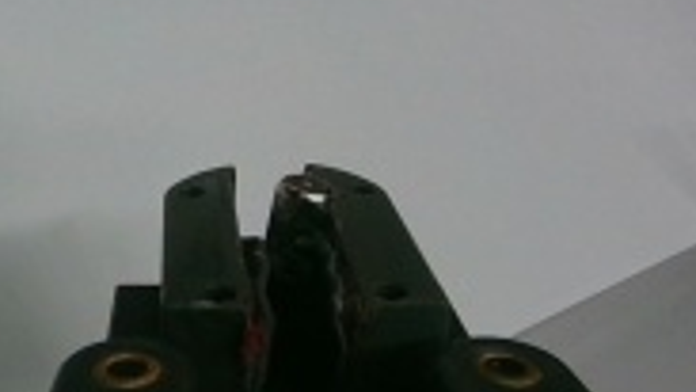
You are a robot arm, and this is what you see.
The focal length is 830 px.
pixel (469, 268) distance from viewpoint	21.7 cm
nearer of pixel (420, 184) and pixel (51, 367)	Pixel (51, 367)
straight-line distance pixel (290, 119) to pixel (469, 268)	5.9 cm
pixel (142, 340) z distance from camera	7.3 cm
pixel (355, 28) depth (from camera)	24.8 cm
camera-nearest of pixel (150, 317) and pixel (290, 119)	Pixel (150, 317)
